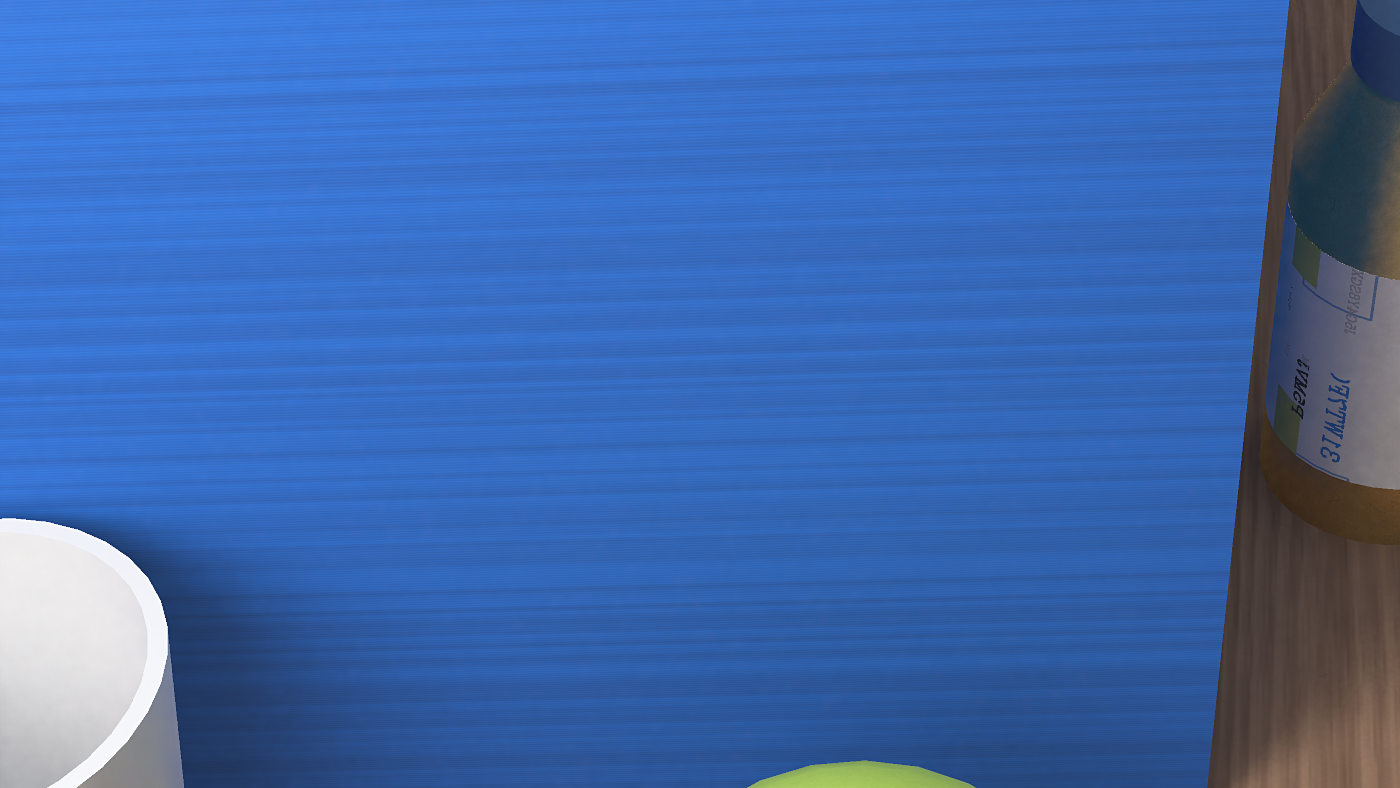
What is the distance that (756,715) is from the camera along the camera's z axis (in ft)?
1.50

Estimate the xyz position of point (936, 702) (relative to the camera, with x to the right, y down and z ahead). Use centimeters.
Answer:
(4.0, 5.2, 45.2)

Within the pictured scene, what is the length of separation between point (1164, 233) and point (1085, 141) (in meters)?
0.02

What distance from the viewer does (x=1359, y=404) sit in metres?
0.49

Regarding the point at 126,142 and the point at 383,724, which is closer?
the point at 126,142

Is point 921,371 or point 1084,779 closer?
point 921,371

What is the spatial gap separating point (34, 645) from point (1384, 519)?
0.25m

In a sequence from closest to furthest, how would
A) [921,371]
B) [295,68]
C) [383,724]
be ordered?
[295,68], [921,371], [383,724]

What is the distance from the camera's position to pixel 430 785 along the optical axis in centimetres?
47.0

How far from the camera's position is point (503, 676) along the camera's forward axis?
0.45 meters

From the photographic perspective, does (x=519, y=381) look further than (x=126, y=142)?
Yes

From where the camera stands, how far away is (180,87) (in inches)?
14.58

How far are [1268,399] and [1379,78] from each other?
8.3cm

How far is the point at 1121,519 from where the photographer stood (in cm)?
42.2

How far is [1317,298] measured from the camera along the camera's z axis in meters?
0.49

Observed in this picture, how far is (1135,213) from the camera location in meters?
0.38

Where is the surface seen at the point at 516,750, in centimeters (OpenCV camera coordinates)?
(-3.2, 6.2, 46.3)

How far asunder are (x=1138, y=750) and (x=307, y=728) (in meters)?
0.14

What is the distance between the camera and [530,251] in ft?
1.27

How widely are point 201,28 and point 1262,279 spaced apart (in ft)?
0.94

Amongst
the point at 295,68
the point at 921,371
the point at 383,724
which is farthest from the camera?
the point at 383,724

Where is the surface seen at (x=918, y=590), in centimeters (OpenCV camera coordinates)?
(3.5, 3.2, 43.4)

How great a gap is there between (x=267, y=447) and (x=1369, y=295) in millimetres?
198
